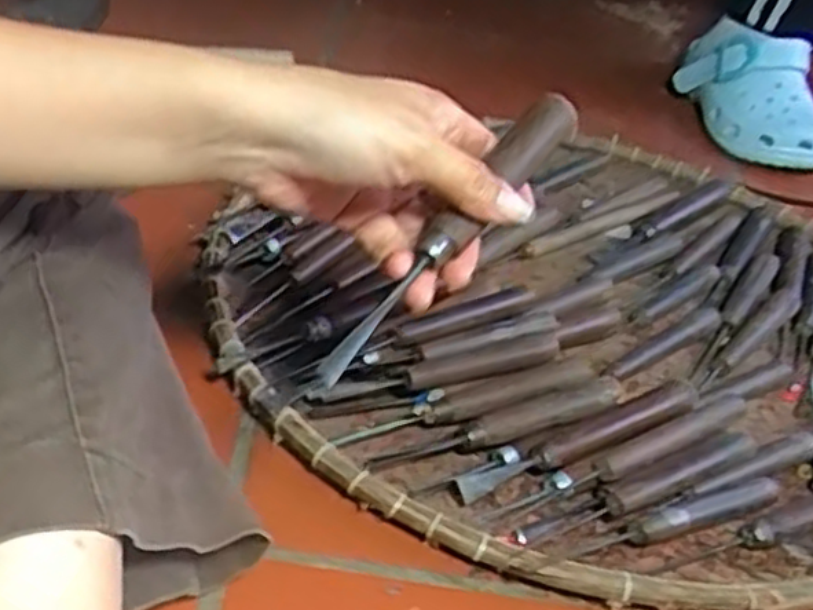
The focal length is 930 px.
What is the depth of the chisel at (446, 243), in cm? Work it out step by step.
Endpoints: (573, 107), (307, 390)
True size ≈ 16.4 cm
Size in the image = √((573 − 307)² + (390 − 107)²) = 388 px
Depth = focal length × true size ÷ size in the image = 930 × 16.4 ÷ 388 = 39.3 cm
